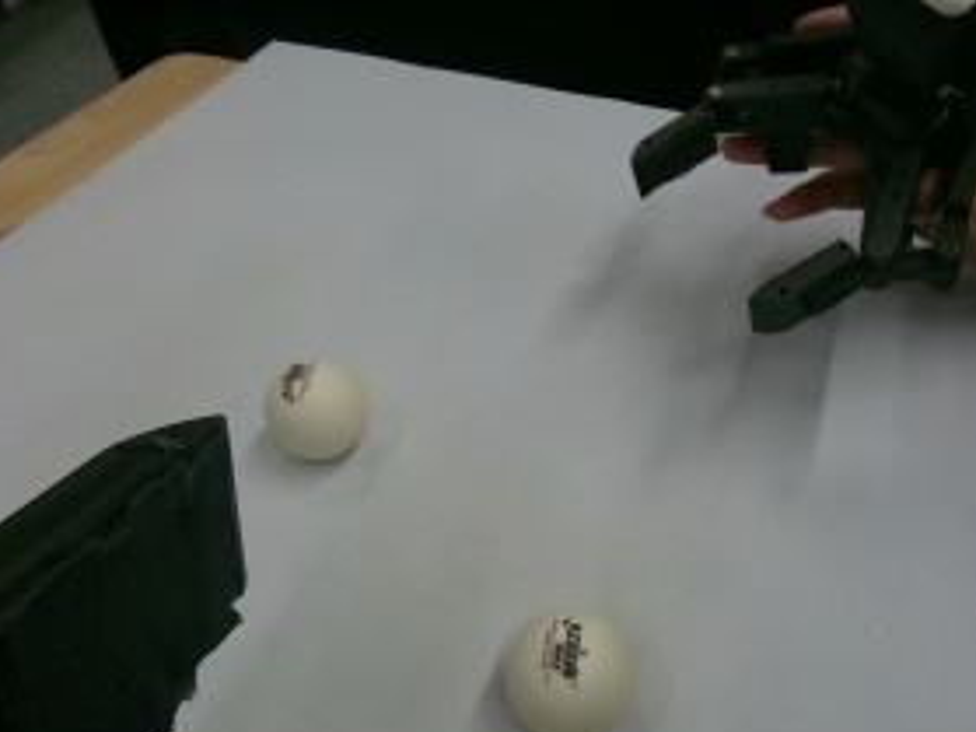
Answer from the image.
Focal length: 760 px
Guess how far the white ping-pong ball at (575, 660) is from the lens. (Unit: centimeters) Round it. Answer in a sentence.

The white ping-pong ball at (575, 660) has a depth from the camera of 21 cm.

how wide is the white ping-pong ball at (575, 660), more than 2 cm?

yep

